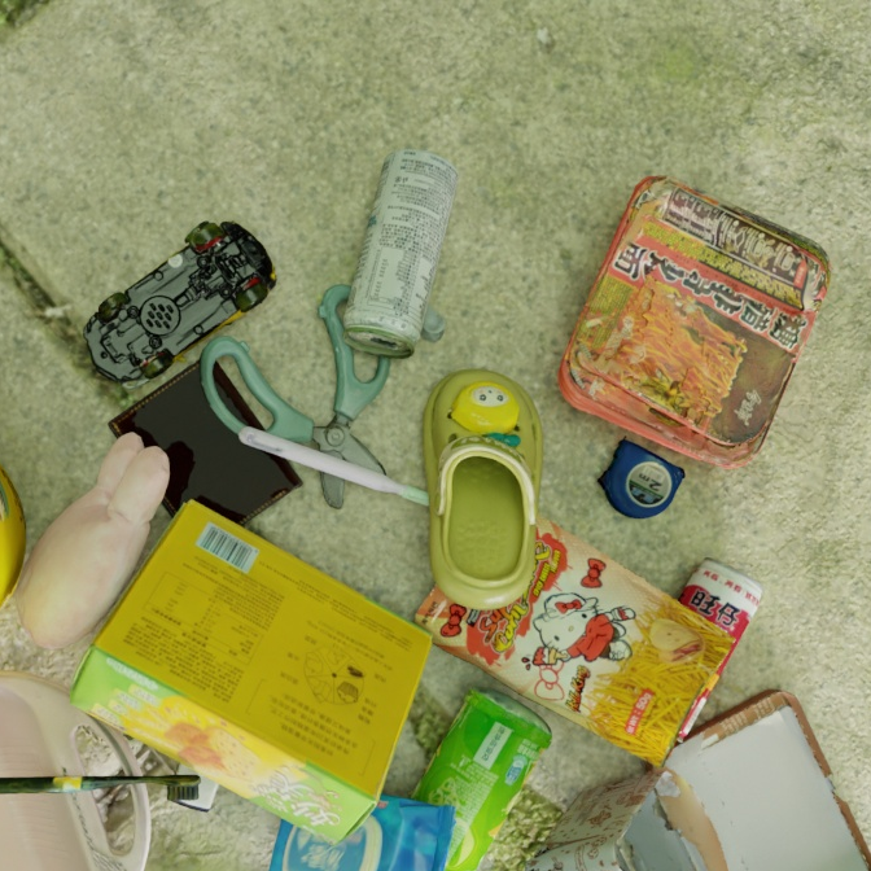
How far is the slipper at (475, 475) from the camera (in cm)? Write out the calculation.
Edge pixels: (481, 369), (481, 610)
Actual size across the view ≈ 17.4 cm
Size in the image = 610 − 369 = 241 px
Focal length ≈ 1190 px
Depth = focal length × actual size ÷ size in the image = 1190 × 17.4 ÷ 241 = 85.9 cm
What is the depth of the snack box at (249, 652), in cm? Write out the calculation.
Edge pixels: (120, 596), (395, 748)
Actual size across the view ≈ 21.7 cm
Size in the image = √((395 − 120)² + (748 − 596)²) = 314 px
Depth = focal length × actual size ÷ size in the image = 1190 × 21.7 ÷ 314 = 82.2 cm
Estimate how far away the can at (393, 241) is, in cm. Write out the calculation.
Edge pixels: (421, 151), (377, 356)
Actual size across the view ≈ 15.5 cm
Size in the image = √((421 − 377)² + (356 − 151)²) = 210 px
Depth = focal length × actual size ÷ size in the image = 1190 × 15.5 ÷ 210 = 87.8 cm
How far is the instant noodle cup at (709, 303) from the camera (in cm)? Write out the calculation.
Edge pixels: (743, 209), (645, 438)
Actual size across the view ≈ 18.7 cm
Size in the image = √((743 − 645)² + (438 − 209)²) = 249 px
Depth = focal length × actual size ÷ size in the image = 1190 × 18.7 ÷ 249 = 89.4 cm
